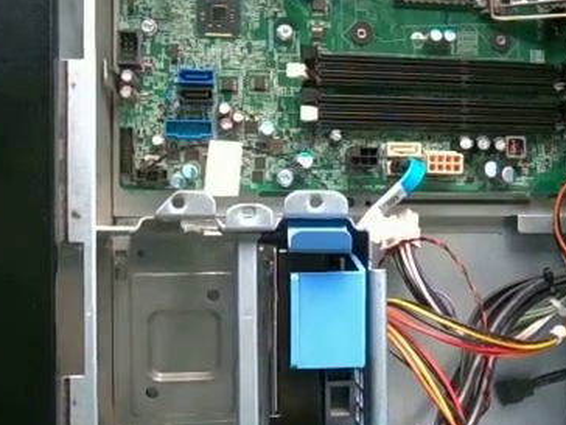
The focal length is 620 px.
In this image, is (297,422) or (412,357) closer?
(297,422)

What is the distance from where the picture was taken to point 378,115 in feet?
1.002

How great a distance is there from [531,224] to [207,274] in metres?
0.172

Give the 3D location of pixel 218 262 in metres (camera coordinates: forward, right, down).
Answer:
(0.315, -0.032, 0.025)

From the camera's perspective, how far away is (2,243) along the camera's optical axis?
0.143m

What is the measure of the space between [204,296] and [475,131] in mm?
162

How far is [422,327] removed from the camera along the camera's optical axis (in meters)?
0.253

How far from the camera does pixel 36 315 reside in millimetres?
142

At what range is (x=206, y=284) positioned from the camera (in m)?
0.315

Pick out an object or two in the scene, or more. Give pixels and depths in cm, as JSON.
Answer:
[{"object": "motherboard", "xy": [358, 21], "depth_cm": 31.1}, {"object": "grey drive cage", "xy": [179, 347], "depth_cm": 31.3}]

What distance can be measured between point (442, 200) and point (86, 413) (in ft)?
0.734

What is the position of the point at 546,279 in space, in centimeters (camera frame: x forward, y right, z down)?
(27.4, 12.1, 3.1)

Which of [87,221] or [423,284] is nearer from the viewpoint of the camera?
[87,221]

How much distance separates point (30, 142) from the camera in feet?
0.472

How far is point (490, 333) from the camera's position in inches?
9.85

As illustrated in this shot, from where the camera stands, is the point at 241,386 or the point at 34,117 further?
the point at 241,386

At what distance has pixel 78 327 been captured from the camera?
15.0 centimetres

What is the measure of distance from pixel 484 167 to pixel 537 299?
0.074 meters
